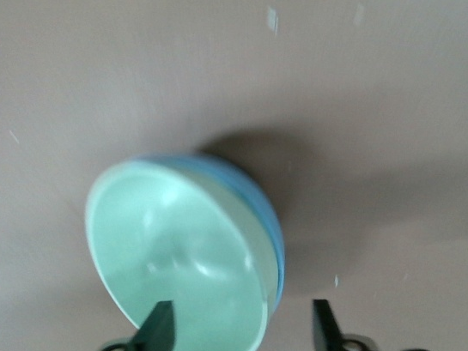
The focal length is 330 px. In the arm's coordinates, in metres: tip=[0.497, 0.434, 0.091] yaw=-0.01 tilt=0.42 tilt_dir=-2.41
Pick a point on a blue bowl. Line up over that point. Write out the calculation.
Blue bowl: at (270, 219)
Spot straight below the gripper: (288, 227)
Gap right in the picture ≈ -0.002 m
Gap up in the picture ≈ 0.026 m
Picture right, in the arm's axes = (cos(yaw), sin(yaw)) = (cos(-0.01), sin(-0.01)) = (1.000, -0.010)
Picture up, in the arm's axes = (-sin(yaw), cos(yaw)) = (0.010, 1.000)
Move = gap right * picture right + gap up * picture up = -0.002 * (1.000, -0.010) + 0.026 * (0.010, 1.000) = (-0.002, 0.026) m
Goal = tip + move = (0.497, 0.434) + (-0.002, 0.026) = (0.495, 0.460) m
Distance to move = sqrt((-0.002)^2 + 0.026^2) = 0.026 m
Lined up already (within 0.02 m)? 0.026 >= 0.02, so no
